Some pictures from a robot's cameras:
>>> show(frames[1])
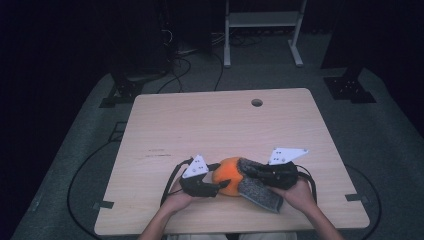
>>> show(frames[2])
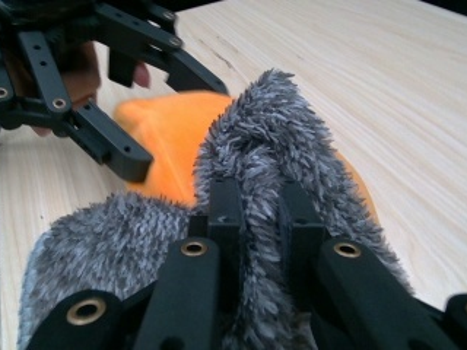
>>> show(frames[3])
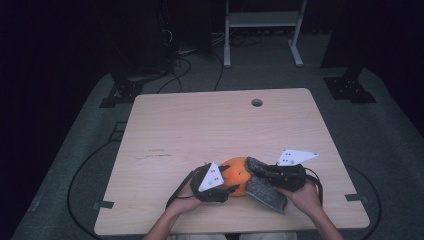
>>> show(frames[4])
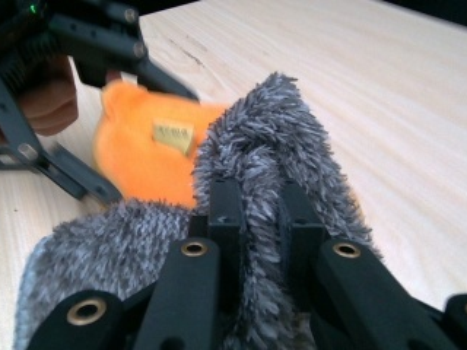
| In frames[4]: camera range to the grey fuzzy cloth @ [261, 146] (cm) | 10.8 |
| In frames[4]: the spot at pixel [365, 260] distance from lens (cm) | 6.6 |
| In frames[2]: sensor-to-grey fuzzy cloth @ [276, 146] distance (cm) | 10.2 |
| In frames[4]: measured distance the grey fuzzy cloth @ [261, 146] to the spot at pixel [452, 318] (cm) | 6.9 |
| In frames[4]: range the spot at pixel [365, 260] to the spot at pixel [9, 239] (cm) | 24.2 |
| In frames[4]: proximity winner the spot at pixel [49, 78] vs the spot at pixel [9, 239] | spot at pixel [49, 78] |
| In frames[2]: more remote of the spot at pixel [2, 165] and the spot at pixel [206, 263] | spot at pixel [2, 165] |
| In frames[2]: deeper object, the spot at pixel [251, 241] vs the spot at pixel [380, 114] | spot at pixel [380, 114] |
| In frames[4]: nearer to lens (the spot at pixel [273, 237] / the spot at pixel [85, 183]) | spot at pixel [273, 237] |
